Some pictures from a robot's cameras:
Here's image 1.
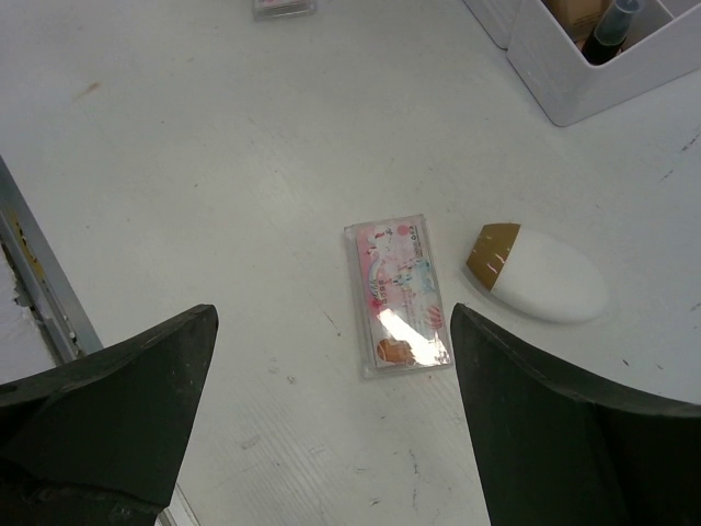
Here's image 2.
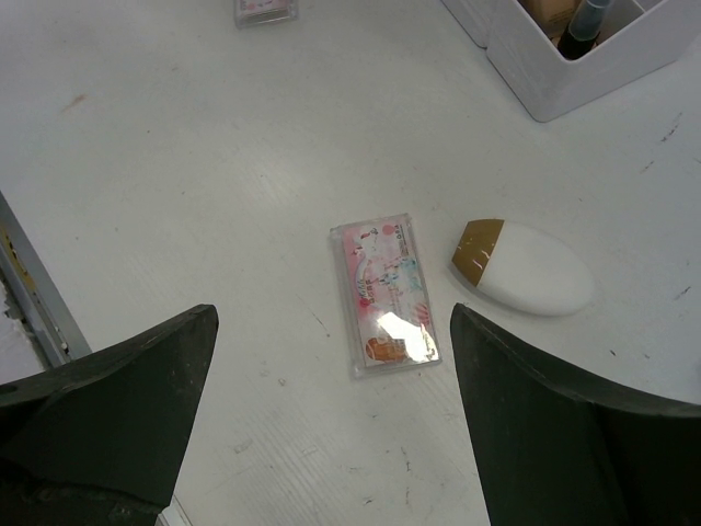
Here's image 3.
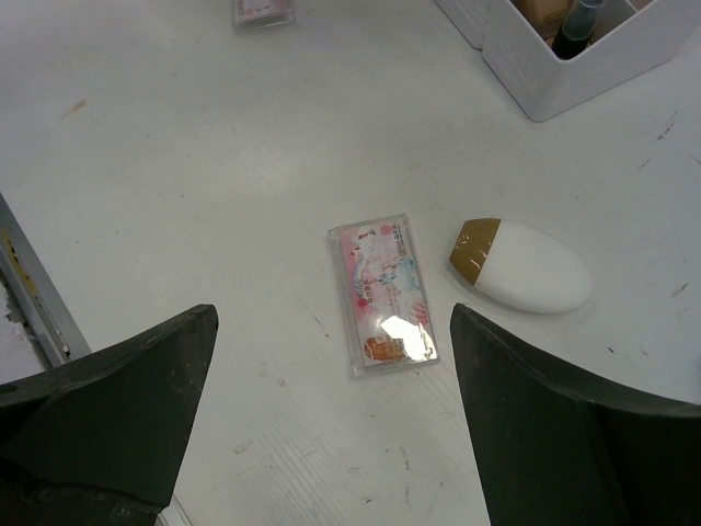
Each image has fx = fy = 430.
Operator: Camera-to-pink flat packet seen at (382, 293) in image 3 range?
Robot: Looks like 31.6 cm.
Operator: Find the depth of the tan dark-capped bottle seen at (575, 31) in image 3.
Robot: 29.3 cm.
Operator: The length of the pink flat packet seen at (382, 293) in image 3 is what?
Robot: Approximately 11.5 cm.
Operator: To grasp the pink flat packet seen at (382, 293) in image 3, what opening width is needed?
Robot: 6.5 cm wide.
